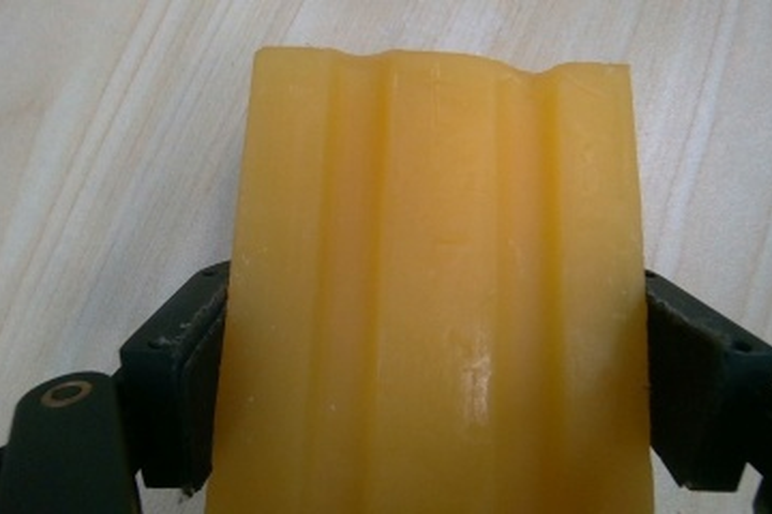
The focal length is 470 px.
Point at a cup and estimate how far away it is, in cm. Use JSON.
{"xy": [440, 290], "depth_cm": 7.3}
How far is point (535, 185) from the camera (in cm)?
7.7
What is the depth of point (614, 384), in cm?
7.2
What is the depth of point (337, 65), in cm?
8.0
